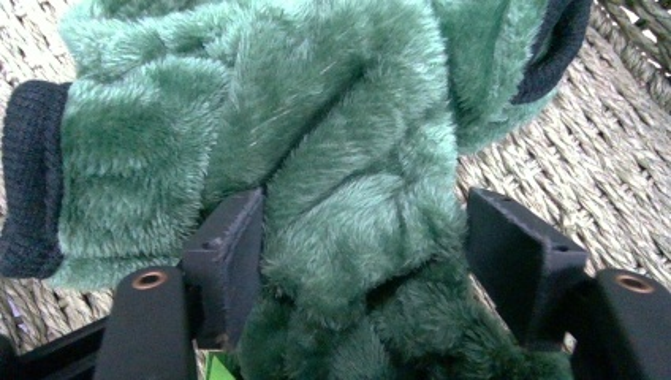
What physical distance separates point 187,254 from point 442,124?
0.08 m

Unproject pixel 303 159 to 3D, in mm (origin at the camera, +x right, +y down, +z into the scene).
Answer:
(-10, -10, 110)

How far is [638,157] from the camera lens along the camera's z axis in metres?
0.13

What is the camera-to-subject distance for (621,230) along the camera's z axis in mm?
129

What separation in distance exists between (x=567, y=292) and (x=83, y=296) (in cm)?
16.2

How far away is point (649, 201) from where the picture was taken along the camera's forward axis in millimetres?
129

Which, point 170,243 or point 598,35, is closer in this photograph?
point 170,243

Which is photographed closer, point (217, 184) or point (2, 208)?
point (217, 184)

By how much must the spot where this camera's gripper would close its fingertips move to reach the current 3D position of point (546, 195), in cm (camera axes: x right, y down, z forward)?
(7.2, -0.5, 1.9)

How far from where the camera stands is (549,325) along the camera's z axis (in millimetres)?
71

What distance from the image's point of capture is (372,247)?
10.6cm

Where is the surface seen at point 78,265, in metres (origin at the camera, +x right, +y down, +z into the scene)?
(-0.084, 0.024, 0.111)

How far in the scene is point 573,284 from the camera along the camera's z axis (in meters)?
0.07

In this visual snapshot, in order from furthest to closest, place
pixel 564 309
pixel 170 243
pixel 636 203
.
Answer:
1. pixel 636 203
2. pixel 170 243
3. pixel 564 309

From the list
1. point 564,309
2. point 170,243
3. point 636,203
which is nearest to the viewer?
point 564,309

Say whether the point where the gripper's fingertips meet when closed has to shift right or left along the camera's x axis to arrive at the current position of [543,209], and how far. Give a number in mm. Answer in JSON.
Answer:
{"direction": "right", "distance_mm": 71}

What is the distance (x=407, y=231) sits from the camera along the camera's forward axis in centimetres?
10.5

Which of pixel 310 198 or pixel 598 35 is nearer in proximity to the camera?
pixel 310 198

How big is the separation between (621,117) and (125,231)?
185mm

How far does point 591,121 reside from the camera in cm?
13.5

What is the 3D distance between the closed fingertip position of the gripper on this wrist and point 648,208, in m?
0.11

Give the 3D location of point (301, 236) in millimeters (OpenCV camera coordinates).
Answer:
(-10, 13, 99)

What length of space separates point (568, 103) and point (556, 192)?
0.04 m

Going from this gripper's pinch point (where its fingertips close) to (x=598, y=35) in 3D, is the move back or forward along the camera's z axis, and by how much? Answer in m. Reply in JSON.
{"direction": "forward", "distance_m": 0.024}

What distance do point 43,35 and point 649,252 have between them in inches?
10.45

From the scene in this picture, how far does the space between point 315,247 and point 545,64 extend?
0.09m

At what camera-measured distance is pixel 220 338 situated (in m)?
0.07
